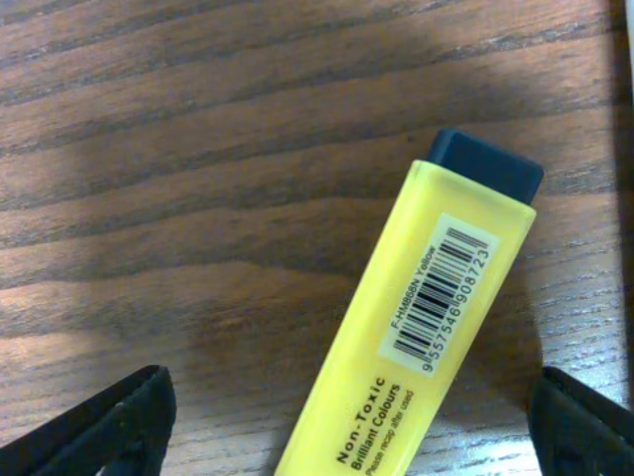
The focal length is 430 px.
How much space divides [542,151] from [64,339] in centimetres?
12.2

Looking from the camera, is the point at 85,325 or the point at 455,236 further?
the point at 85,325

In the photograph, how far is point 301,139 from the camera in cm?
9.6

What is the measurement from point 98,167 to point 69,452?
6.4 centimetres

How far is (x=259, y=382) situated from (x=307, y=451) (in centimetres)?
2.3

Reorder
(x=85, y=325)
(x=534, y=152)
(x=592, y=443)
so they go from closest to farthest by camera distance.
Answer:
(x=592, y=443), (x=534, y=152), (x=85, y=325)

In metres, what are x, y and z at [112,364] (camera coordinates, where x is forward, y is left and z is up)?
(0.110, 0.051, -0.031)

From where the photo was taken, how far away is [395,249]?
3.19 inches

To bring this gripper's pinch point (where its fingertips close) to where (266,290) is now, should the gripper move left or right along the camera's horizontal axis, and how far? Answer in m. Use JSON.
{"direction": "left", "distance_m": 0.018}

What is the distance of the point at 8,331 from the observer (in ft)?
0.372

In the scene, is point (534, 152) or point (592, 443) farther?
point (534, 152)

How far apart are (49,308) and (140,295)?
2.5 cm

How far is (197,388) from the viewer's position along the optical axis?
10.7 cm

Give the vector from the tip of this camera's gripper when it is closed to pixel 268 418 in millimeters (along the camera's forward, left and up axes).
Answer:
(10, 18, -10)

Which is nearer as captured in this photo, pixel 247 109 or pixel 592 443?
pixel 592 443

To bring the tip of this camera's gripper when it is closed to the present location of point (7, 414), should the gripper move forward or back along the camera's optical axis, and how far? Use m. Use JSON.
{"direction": "forward", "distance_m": 0.022}

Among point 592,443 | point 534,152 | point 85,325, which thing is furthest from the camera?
point 85,325

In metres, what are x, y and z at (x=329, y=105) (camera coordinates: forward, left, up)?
(0.094, -0.003, 0.029)

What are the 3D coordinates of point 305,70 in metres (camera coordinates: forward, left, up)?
(0.094, 0.002, 0.037)

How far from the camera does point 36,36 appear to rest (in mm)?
103

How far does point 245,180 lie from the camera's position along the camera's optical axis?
3.91 inches

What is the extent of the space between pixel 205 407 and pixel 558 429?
0.260 ft

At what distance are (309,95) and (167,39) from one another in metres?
0.035

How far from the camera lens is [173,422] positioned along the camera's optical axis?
0.104 m

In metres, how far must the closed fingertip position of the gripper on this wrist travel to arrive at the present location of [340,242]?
0.033

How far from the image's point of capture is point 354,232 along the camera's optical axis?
0.096 meters

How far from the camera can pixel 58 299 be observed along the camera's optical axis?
11.0cm
